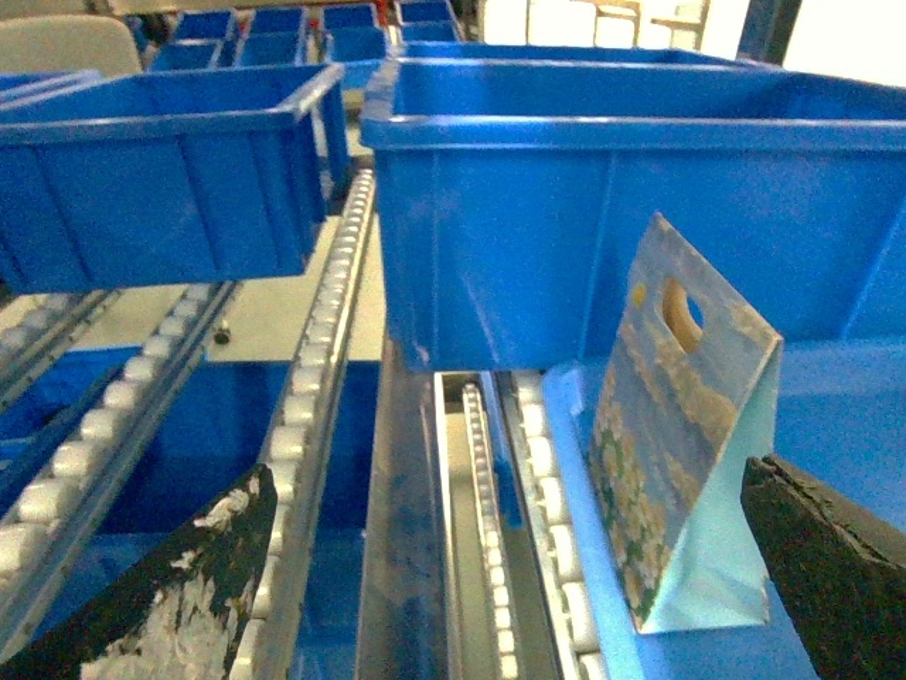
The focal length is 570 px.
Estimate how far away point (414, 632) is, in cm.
24.1
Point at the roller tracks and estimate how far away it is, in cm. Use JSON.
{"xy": [327, 356], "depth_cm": 48.6}
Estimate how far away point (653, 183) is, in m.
0.334
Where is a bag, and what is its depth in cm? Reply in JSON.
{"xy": [680, 441], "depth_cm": 22.8}
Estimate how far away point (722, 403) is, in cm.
19.9
